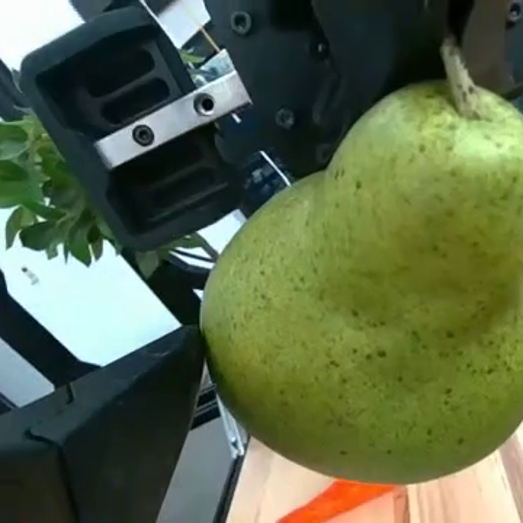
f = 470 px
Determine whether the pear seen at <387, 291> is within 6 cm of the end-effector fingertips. yes
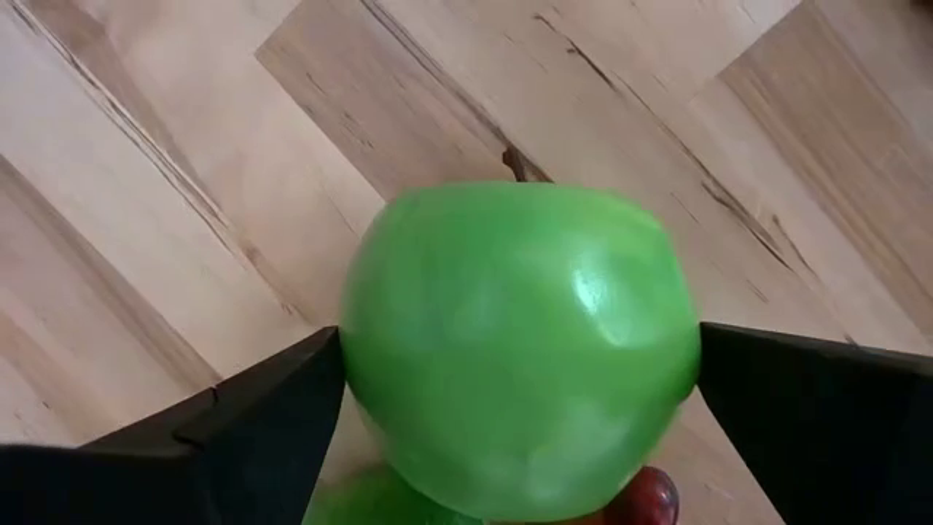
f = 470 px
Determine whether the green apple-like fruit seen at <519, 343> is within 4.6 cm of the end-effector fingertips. yes
